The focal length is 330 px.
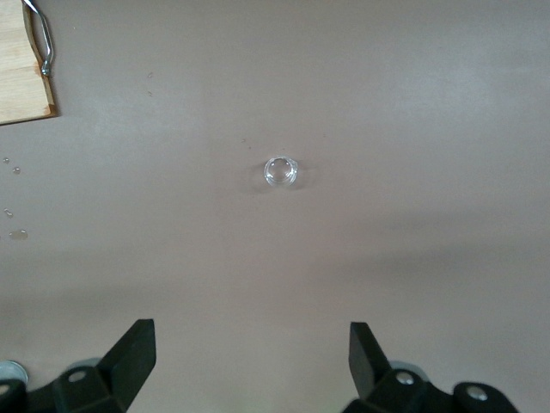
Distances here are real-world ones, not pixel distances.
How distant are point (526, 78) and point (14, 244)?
0.90 meters

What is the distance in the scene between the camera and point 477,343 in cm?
61.1

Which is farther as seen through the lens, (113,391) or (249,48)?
(249,48)

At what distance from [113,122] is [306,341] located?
50.4cm

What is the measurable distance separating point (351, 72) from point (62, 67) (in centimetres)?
46.0

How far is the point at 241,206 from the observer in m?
0.57

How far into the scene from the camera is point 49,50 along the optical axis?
0.52 meters

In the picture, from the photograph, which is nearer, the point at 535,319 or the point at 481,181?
the point at 481,181

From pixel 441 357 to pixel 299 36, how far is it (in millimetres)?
619

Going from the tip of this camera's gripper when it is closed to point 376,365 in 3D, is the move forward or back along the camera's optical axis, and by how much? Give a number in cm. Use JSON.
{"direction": "back", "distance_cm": 4.9}

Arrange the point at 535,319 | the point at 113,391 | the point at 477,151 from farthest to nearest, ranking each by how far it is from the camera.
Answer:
1. the point at 535,319
2. the point at 477,151
3. the point at 113,391

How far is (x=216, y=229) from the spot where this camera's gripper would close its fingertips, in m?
0.42

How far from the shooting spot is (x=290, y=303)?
596mm

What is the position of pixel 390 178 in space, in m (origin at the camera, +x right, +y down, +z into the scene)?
(0.191, -0.049, 0.559)

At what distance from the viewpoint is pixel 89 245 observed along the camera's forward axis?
0.57 metres

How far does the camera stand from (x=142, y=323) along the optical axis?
0.15 m

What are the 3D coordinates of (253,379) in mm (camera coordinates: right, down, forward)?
(-45, 323, 622)

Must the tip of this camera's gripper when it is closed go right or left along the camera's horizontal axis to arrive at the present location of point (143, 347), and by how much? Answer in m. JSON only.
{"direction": "left", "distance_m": 0.045}

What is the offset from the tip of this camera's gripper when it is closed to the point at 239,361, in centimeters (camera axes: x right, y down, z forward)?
(-5.9, 22.6, 45.1)

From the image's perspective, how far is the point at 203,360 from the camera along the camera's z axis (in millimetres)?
615

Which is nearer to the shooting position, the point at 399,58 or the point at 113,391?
the point at 113,391

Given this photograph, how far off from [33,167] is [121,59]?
0.767ft

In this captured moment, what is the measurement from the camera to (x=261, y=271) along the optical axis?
1.922 feet

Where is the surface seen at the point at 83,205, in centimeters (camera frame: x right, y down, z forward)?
(-32.9, -0.5, 56.3)

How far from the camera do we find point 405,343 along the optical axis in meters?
0.61

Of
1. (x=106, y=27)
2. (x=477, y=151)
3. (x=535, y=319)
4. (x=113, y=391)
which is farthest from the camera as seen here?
(x=535, y=319)

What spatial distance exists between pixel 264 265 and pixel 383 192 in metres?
0.24
